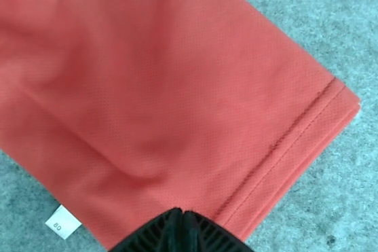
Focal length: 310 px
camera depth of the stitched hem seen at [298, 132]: 16.8 cm
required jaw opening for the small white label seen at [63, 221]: 1.5 cm
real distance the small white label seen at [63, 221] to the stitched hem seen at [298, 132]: 13.8 cm
